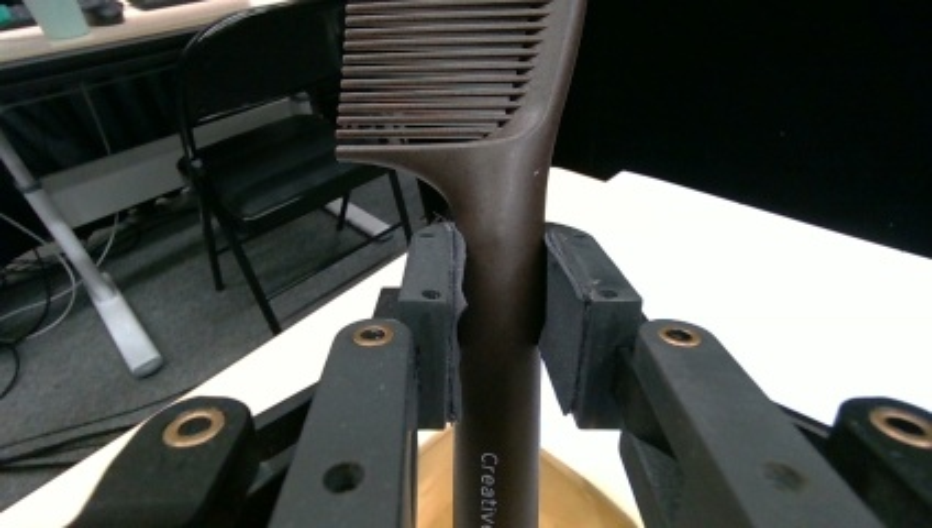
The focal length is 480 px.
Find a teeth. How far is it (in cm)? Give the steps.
Location: (438, 53)
Edge pixels: (344, 71), (528, 71)
Span in the image = 528 - 344 = 184 px
Physical span ~ 3.9 cm
Depth = focal length * physical span / span in the image = 480 * 3.9 / 184 = 10.2 cm
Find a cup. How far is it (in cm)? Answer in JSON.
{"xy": [73, 27], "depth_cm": 80.7}
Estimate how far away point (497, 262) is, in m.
0.099
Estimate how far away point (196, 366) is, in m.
1.193
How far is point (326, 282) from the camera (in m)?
1.408
